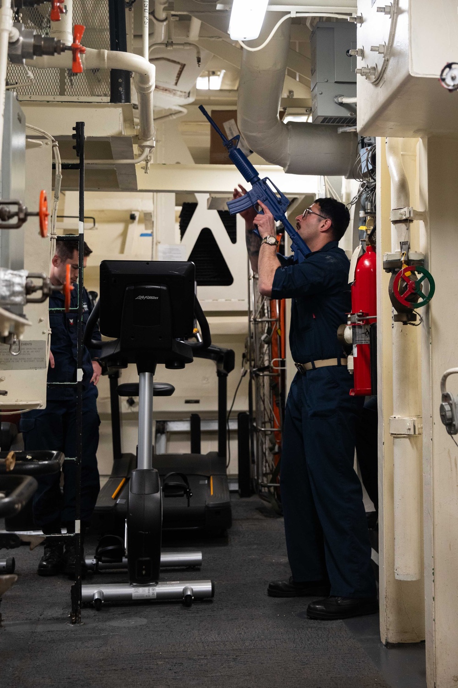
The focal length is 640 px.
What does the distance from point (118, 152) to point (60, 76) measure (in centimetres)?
45

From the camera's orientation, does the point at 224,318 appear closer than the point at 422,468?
No

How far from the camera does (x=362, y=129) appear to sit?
2.04 metres

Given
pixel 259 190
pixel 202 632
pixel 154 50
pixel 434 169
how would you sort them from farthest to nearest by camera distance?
pixel 154 50, pixel 259 190, pixel 202 632, pixel 434 169

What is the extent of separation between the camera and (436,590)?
2.00 m

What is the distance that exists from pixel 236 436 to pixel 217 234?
1839mm

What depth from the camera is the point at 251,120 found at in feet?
10.9

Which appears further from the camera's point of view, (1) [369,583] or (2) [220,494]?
(2) [220,494]

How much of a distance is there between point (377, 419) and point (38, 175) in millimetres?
2005

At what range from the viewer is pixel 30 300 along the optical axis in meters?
1.33

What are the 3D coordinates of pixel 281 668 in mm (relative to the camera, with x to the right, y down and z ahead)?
(184, 1125, 2209)

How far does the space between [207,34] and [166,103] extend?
23.1 inches

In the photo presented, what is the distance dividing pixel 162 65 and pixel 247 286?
2034mm

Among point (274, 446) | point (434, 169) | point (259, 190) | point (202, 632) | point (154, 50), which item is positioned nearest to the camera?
point (434, 169)

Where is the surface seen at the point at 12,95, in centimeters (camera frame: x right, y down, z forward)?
(-56, -65, 166)

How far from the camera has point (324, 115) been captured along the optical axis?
321 cm

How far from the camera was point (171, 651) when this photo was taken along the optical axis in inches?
92.4

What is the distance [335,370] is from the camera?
2.82 meters

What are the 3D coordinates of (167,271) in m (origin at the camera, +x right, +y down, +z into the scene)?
(-0.28, -0.34, 2.96)

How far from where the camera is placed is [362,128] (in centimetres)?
203

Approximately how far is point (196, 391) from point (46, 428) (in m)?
2.18

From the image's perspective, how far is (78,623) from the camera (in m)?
2.62

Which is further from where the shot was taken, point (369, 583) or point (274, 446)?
point (274, 446)
